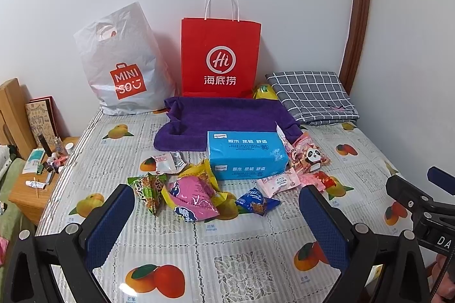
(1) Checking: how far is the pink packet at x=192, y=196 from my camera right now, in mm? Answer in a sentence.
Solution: The range from the camera to the pink packet at x=192, y=196 is 273 mm.
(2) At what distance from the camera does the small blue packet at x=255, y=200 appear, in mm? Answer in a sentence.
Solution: From the viewpoint of this photo, the small blue packet at x=255, y=200 is 321 mm away.
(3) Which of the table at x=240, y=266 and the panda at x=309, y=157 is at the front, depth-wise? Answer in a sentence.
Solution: When the table at x=240, y=266 and the panda at x=309, y=157 are compared by distance to the camera, the closer is the table.
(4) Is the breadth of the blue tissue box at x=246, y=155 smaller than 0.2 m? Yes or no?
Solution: Yes.
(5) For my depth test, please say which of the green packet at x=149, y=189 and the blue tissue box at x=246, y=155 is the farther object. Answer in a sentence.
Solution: Of the green packet at x=149, y=189 and the blue tissue box at x=246, y=155, the more remote from the camera is the blue tissue box.
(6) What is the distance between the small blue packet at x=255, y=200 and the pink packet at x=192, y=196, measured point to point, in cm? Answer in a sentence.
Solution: The estimated distance from the pink packet at x=192, y=196 to the small blue packet at x=255, y=200 is 11.5 cm.
